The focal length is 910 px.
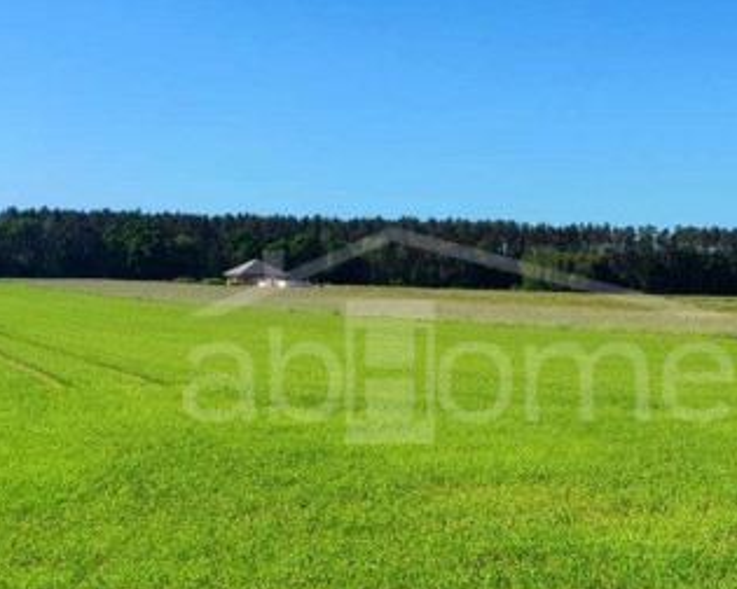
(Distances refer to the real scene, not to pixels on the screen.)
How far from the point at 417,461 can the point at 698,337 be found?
45.8 metres

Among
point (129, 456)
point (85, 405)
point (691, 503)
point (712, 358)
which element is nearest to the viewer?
point (691, 503)

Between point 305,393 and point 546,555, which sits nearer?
point 546,555

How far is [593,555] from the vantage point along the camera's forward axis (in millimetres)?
11782

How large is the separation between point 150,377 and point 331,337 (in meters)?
22.3

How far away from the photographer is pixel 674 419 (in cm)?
2469

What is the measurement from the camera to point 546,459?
18.7m

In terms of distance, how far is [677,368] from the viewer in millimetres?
42308

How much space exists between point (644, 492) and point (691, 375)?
24.9 m

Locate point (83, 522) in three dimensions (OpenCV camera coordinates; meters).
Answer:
(-4.18, 3.40, 13.83)

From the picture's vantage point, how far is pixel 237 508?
14653 millimetres

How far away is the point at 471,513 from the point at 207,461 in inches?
252

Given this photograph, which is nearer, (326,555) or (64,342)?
(326,555)

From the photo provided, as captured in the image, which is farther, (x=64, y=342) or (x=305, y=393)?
(x=64, y=342)

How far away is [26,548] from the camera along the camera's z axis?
1248 cm

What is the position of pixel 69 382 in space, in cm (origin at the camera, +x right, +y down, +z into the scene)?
(-1040, 314, 3309)

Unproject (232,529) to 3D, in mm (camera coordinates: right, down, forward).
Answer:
(-1932, 3434, 13336)

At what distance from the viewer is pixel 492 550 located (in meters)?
12.1

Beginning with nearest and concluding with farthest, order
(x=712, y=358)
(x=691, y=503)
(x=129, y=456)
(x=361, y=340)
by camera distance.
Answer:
1. (x=691, y=503)
2. (x=129, y=456)
3. (x=712, y=358)
4. (x=361, y=340)

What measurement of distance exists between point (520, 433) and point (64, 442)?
1056 centimetres

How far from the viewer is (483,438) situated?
70.1 ft

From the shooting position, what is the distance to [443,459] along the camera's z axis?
18.8m

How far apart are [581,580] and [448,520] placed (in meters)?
3.42
